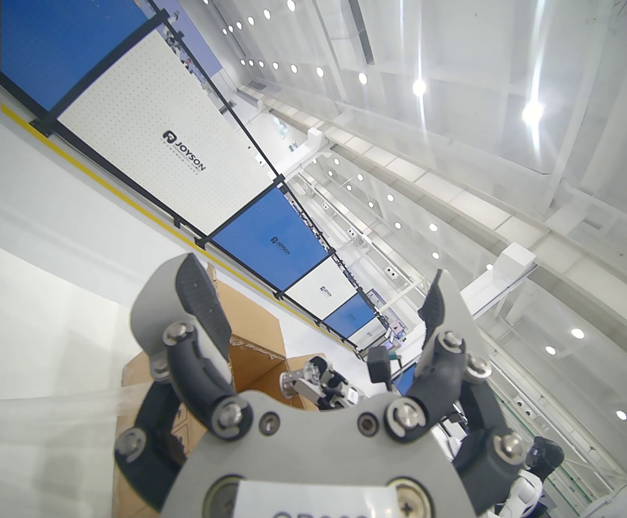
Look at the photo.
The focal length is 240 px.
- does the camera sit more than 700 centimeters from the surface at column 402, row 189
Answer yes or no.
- yes
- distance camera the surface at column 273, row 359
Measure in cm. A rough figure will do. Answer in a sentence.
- From the viewpoint of this photo, the surface at column 273, row 359 is 58 centimeters away.
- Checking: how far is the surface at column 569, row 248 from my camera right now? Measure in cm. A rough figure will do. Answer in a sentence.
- The surface at column 569, row 248 is at a depth of 650 centimeters.
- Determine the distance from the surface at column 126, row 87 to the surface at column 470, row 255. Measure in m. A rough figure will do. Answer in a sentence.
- The estimated distance from the surface at column 470, row 255 to the surface at column 126, row 87 is 10.04 meters.
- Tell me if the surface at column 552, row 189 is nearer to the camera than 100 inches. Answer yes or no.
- no
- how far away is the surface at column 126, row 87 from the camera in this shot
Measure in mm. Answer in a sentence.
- The surface at column 126, row 87 lies at roughly 1573 millimeters from the camera.
